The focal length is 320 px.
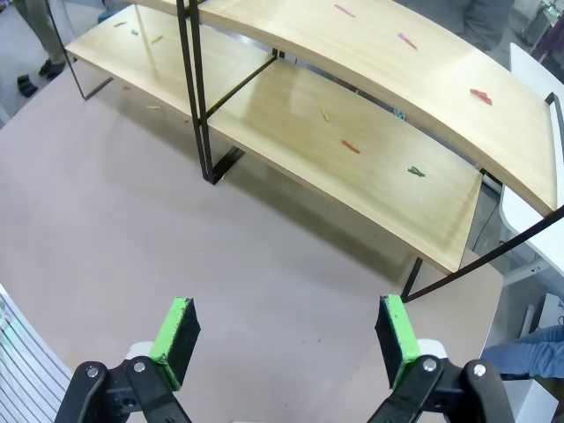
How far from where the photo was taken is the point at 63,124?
1.943 feet

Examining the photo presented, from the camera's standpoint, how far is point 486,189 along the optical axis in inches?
59.30

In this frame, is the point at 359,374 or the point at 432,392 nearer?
the point at 432,392

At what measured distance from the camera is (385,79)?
23.9cm

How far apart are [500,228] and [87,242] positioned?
1.749 metres

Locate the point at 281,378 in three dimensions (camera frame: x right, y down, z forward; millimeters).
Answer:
(-1, 243, 441)

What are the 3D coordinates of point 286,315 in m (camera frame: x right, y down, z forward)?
(0.007, 0.154, 0.483)

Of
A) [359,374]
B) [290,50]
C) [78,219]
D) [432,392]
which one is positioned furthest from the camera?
[78,219]

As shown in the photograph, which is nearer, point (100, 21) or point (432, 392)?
point (432, 392)

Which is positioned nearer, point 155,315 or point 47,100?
point 155,315

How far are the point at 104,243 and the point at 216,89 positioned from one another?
323 mm

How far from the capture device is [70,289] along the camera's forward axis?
45.4 centimetres

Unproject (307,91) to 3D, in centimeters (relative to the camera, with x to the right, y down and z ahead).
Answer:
(4.0, -19.9, 47.6)

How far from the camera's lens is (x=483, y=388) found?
0.241ft

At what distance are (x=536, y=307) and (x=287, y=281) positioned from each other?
1676mm

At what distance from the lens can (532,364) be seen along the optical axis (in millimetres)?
764

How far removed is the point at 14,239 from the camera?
0.471 metres

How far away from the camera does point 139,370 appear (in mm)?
88

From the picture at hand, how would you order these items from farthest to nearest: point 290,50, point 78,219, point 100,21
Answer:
point 100,21 > point 78,219 > point 290,50

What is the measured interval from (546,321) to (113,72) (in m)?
2.049

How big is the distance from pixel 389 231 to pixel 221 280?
0.889 feet

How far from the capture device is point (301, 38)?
250 millimetres

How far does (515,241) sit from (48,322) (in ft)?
2.211
